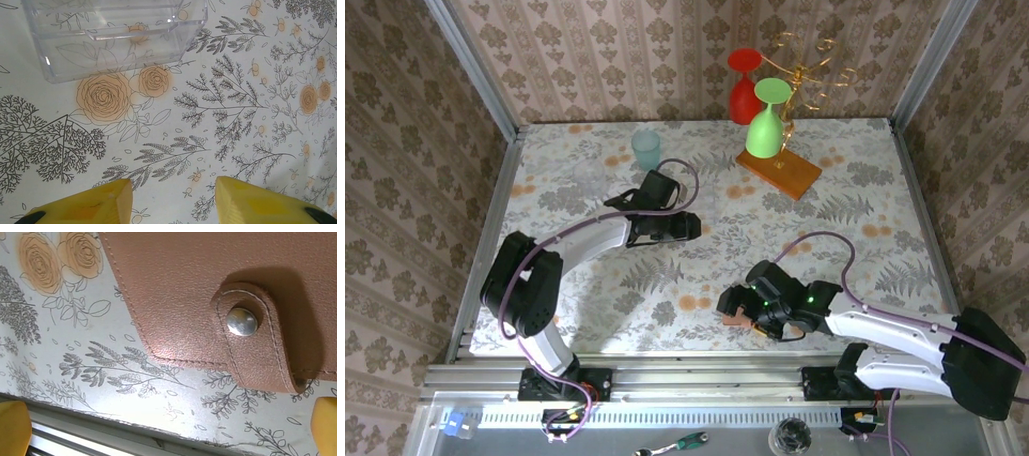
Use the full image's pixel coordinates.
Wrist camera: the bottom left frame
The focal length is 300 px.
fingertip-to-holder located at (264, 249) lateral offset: right by 2.7cm
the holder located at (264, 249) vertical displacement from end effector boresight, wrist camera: up by 4.9cm
